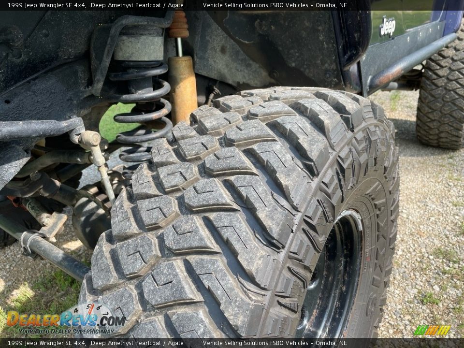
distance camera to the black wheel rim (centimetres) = 115.9
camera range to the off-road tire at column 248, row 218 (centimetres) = 88.0
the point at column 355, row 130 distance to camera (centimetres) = 101.6
